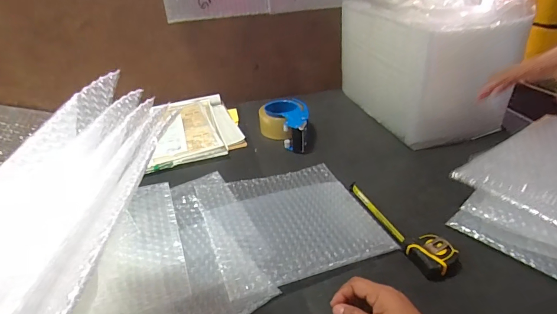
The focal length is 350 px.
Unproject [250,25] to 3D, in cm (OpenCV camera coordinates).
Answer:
(-7.1, -32.6, 86.2)

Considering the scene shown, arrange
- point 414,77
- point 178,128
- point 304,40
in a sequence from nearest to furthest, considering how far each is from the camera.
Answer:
point 414,77, point 178,128, point 304,40

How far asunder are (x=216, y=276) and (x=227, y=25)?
630 mm

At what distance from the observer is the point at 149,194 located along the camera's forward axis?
563 mm

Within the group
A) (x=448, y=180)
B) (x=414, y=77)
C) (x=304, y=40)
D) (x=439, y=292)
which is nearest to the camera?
(x=439, y=292)

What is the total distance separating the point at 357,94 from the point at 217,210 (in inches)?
19.76

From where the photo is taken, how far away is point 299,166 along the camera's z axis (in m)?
0.688

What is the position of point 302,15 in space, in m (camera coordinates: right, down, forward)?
(0.060, -0.351, 0.858)

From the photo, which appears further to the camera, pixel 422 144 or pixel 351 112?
pixel 351 112

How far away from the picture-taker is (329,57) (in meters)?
0.957

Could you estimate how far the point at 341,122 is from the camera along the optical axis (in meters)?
0.833

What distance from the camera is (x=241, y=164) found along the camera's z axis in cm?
70.0

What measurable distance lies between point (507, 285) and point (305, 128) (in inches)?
16.61

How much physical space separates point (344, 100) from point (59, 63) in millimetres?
698

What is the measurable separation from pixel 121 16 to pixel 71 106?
63.2cm

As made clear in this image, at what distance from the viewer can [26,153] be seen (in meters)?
0.212

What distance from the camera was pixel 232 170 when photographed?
2.220 feet

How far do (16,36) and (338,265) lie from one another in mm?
828

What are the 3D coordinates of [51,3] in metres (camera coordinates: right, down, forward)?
(-0.490, -0.329, 0.749)

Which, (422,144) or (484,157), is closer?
(484,157)

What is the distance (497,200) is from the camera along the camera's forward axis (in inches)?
19.35

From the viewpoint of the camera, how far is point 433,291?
0.446 metres

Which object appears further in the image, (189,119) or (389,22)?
(189,119)
